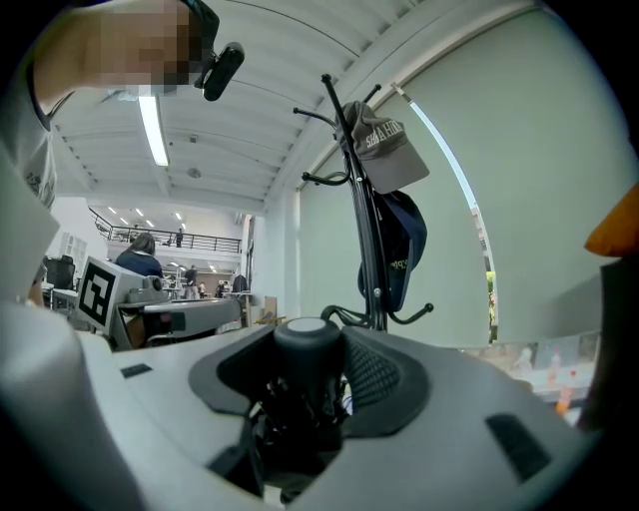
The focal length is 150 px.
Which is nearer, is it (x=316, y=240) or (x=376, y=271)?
(x=376, y=271)

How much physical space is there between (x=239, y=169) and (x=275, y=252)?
4.791 ft

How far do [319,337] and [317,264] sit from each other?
153.8cm

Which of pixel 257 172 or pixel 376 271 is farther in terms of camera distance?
pixel 257 172

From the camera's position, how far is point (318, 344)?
0.089m

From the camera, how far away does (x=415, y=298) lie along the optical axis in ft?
2.413

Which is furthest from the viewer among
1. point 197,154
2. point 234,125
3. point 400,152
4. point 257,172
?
point 257,172

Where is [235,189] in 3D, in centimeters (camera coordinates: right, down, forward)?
(-147.1, -124.7, 251.9)

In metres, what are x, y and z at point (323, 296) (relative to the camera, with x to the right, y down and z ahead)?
(0.102, 0.415, 1.477)

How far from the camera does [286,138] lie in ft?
5.434

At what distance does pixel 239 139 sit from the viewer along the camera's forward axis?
1550 mm

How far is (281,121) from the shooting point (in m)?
1.410

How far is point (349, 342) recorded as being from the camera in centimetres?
9.3

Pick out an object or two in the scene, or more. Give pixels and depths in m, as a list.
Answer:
- grey cap (384,151): 0.239 m
- dark blue cap (401,245): 0.292 m

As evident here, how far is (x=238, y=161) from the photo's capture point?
6.264ft

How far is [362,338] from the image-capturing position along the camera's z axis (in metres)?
0.087

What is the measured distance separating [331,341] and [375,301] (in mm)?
192

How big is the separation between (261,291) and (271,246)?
0.951m
